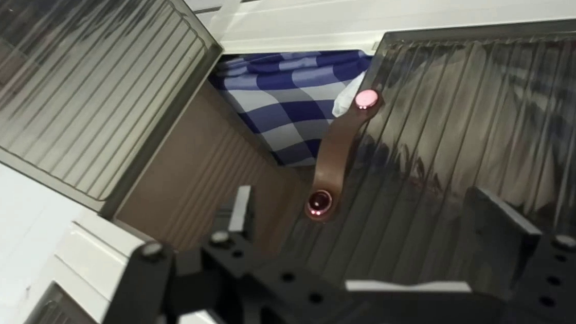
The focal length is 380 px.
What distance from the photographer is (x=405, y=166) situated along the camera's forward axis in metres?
0.212

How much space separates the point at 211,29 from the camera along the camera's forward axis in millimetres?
409

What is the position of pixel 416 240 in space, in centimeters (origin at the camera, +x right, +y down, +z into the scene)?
(6.4, 3.9, 18.9)

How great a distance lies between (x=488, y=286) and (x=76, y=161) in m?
0.306

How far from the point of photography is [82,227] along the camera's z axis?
330mm

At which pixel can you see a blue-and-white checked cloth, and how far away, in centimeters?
(286, 105), 41.5 centimeters

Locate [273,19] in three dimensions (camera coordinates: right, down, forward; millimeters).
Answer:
(-13, -135, 356)

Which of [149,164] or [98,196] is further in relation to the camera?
[149,164]

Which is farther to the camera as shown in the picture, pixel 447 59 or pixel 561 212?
pixel 447 59

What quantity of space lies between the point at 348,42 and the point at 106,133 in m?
0.221

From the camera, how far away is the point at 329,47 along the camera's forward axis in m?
0.301

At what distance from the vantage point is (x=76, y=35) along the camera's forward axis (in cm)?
30.1

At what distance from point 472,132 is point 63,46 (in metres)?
0.301

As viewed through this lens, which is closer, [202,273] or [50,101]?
[202,273]

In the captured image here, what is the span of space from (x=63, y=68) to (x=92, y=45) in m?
0.031

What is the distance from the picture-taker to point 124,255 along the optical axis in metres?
0.279

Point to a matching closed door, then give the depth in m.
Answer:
(419,140), 0.216 m

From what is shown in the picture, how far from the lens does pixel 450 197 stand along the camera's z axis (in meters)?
0.191

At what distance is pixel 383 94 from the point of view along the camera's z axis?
24.6 cm
